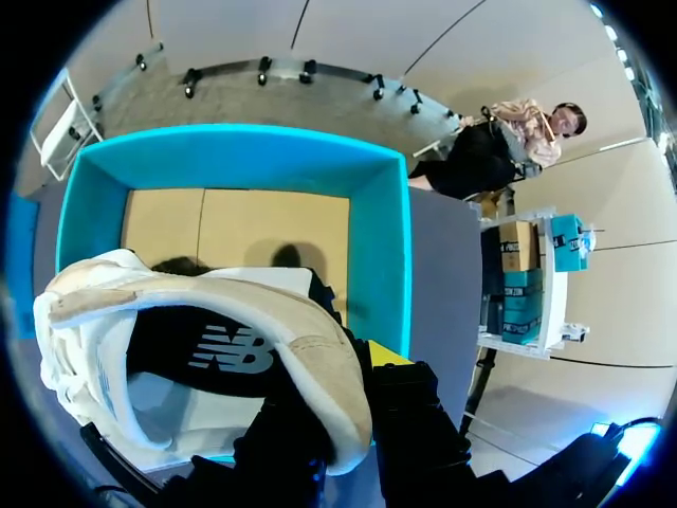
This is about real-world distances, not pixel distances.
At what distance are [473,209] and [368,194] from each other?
1.039ft

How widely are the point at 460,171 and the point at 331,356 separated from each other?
0.981 meters

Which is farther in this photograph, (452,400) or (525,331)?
(525,331)

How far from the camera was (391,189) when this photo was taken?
0.209 meters

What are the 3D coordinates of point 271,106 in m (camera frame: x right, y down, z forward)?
(-0.488, -0.915, 1.026)

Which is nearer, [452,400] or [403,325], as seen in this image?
[403,325]

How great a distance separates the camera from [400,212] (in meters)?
0.197

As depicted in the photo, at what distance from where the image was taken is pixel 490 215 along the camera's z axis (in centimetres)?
136.6

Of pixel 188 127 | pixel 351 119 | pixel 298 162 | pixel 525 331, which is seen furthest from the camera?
pixel 351 119

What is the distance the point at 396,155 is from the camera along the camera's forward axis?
196mm

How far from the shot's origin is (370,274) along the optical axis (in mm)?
250

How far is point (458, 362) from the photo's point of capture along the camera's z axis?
404 millimetres

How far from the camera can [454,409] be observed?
1.316 ft

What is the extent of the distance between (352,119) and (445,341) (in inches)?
53.83

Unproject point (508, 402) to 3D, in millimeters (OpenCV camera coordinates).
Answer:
(1211, 1113, 1156)

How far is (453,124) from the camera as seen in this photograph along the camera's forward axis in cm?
161.9

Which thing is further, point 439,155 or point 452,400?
point 439,155

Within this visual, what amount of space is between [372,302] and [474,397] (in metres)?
1.989

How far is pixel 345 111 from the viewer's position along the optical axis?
47.57 inches

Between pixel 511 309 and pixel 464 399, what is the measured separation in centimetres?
90.5

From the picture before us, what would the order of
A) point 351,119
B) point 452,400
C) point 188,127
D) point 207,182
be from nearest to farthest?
point 188,127 → point 207,182 → point 452,400 → point 351,119

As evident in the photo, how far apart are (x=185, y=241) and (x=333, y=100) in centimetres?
140.3

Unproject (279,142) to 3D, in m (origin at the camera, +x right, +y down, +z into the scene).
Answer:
(-0.064, -0.103, 0.168)
